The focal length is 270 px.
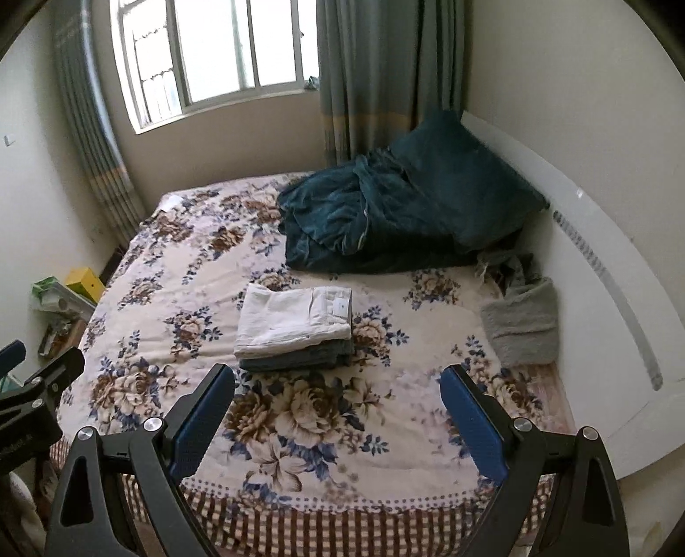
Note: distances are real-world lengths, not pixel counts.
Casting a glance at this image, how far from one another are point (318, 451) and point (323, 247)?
68.4cm

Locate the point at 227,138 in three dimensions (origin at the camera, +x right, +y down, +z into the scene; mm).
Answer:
(-759, -942, 1535)

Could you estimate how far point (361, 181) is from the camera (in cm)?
109.0

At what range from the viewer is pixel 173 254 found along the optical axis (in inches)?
42.73

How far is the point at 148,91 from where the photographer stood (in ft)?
4.270

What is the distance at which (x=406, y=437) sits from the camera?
60.2 cm

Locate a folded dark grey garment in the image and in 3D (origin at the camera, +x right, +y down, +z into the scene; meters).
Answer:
(299, 360), at (-0.112, 0.211, 0.681)

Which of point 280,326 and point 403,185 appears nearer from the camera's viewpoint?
point 280,326

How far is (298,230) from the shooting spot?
3.598ft

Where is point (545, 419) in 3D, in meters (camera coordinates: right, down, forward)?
(0.631, 0.426, 0.583)

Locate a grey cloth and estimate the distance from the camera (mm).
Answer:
(521, 326), 730 mm

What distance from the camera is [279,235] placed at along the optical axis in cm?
114.1

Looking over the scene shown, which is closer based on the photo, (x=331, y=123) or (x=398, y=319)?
(x=398, y=319)

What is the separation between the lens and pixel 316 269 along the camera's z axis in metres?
0.986

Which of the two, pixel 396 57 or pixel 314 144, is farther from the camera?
pixel 314 144

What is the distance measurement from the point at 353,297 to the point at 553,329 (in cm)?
71.3

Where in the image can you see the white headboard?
(604, 265)

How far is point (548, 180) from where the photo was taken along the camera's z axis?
2.582 ft

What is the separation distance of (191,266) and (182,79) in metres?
1.430

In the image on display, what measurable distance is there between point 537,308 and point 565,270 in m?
0.179
